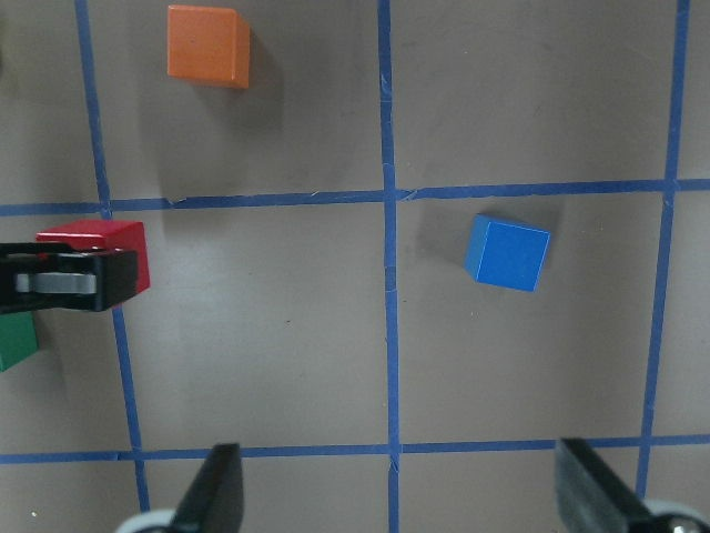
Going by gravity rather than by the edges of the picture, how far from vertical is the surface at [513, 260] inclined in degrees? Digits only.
88
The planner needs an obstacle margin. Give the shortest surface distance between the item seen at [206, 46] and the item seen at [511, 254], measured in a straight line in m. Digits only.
0.208
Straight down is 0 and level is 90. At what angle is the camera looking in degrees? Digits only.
12
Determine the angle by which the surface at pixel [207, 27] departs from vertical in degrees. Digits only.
87
